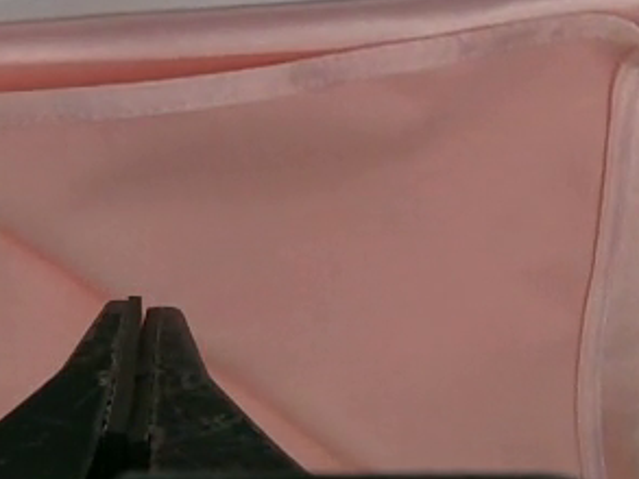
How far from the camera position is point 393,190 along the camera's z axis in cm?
24.8

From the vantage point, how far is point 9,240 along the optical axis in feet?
0.690

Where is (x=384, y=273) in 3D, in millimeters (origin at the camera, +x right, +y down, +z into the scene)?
(18, 10, 257)

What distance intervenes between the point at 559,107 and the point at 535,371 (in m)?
0.087

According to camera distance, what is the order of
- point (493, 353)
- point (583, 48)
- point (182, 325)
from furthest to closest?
point (493, 353)
point (583, 48)
point (182, 325)

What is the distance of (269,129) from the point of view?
226mm

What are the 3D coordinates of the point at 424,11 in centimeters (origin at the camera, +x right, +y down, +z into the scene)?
(2.7, -6.1, 23.4)

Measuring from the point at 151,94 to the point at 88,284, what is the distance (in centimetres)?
5.4

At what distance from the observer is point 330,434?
0.885ft

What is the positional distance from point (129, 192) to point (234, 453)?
146 mm

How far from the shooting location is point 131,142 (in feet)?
0.700

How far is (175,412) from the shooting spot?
0.305 feet

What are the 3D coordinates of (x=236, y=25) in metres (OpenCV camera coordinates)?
(-0.021, -0.055, 0.215)

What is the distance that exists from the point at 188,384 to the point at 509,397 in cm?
20.6

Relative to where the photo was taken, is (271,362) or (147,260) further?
(271,362)

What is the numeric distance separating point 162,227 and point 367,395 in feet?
0.290

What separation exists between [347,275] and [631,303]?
0.335 ft

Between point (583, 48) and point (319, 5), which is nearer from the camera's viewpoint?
point (319, 5)

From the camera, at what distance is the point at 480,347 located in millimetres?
280

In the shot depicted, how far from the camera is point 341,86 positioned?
0.230 meters

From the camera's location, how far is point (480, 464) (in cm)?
29.7

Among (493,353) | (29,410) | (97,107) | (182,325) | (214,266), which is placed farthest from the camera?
(493,353)

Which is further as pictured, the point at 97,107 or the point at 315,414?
the point at 315,414
